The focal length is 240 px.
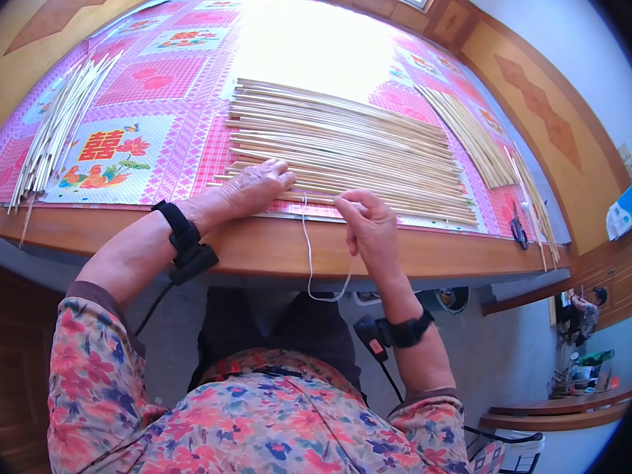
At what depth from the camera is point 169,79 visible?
18.09 inches

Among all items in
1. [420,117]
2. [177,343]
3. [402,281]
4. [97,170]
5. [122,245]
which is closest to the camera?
[122,245]

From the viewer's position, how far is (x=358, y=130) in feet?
1.694

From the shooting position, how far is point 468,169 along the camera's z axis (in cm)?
62.7

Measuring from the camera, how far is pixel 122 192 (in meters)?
0.317

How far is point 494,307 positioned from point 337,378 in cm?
146.0

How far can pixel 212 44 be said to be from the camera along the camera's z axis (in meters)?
0.568

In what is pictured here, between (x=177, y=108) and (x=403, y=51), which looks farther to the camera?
(x=403, y=51)

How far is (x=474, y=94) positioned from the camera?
1.119 metres

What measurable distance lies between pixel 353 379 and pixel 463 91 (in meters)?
1.534

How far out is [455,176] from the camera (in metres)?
0.566

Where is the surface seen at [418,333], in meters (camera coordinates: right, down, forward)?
(0.135, 0.125, 0.279)

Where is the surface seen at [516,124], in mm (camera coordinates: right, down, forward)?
(1393, -748, 1094)

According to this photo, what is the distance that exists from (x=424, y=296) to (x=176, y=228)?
114.5cm

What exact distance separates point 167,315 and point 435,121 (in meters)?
1.260

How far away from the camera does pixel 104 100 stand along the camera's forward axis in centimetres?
38.2

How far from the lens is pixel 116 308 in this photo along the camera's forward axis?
0.558ft

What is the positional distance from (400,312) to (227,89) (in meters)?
0.594

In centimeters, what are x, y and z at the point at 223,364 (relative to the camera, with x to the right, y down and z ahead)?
(-16.6, 23.6, 38.0)

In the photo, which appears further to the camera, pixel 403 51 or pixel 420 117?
pixel 403 51

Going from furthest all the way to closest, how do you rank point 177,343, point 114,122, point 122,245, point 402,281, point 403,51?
1. point 403,51
2. point 177,343
3. point 114,122
4. point 402,281
5. point 122,245

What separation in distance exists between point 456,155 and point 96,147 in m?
0.954
